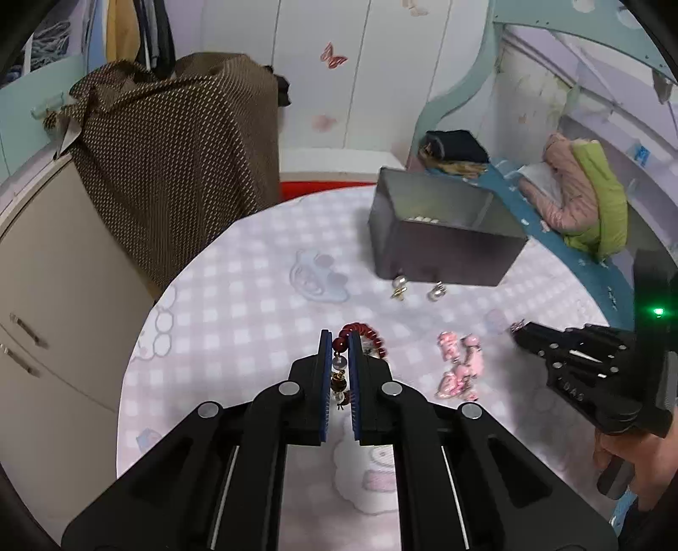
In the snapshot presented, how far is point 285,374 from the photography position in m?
0.165

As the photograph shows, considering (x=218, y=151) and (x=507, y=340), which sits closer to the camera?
(x=507, y=340)

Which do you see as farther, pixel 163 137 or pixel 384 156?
pixel 384 156

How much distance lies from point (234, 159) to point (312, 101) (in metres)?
0.809

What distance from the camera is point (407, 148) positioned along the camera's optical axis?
4.241 feet

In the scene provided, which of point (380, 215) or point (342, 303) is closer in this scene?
point (342, 303)

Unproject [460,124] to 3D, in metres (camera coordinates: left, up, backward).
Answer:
(-0.681, 0.835, -1.180)

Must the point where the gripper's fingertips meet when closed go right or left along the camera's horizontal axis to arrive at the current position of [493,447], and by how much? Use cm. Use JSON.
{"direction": "right", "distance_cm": 3.9}

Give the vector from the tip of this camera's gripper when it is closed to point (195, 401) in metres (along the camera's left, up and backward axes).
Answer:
(0.096, -0.051, -0.009)

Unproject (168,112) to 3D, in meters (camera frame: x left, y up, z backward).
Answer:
(0.354, 0.333, -0.375)

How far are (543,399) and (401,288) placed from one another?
17.4cm

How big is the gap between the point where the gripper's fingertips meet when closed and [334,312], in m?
0.075

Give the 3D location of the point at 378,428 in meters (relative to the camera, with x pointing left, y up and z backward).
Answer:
(-0.011, -0.042, -0.061)

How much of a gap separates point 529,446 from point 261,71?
987 mm

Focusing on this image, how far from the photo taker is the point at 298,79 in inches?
37.26

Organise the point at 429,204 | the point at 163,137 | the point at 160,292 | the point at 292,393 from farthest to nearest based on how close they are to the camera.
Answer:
the point at 160,292, the point at 163,137, the point at 429,204, the point at 292,393

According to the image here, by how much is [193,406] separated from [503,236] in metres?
0.275

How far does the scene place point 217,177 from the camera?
0.494 meters

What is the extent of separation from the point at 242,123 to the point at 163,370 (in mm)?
549

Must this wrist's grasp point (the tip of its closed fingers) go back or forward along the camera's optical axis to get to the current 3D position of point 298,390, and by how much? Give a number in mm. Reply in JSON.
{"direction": "back", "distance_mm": 59}

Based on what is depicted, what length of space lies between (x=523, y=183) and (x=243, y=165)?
4.533 feet

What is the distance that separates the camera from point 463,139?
3.531 ft

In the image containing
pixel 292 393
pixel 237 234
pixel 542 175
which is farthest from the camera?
pixel 542 175

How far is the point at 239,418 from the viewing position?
63mm

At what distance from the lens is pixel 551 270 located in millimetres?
281

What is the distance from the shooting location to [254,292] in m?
0.208

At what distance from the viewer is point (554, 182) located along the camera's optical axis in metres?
0.947
